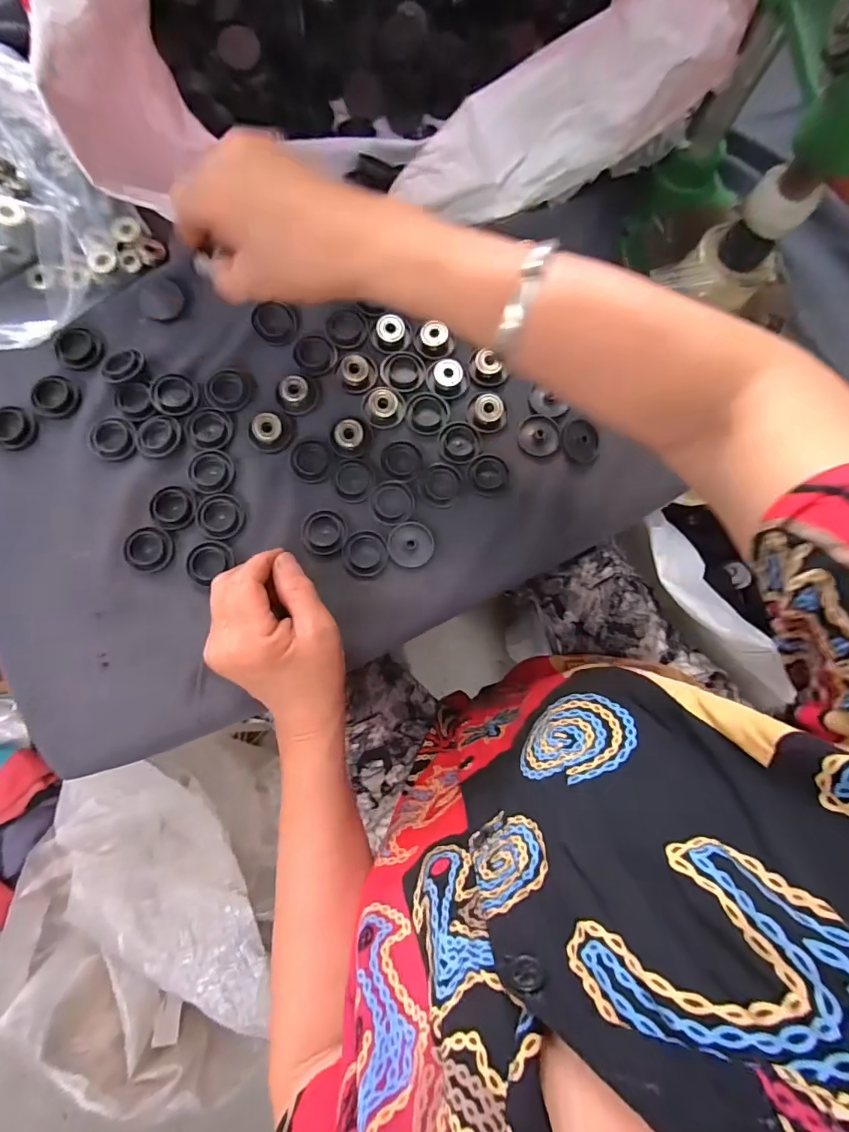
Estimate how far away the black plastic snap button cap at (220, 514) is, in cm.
35.4
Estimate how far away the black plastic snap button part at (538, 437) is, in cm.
37.6
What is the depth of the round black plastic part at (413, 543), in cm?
35.5
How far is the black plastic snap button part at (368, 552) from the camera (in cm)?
35.4
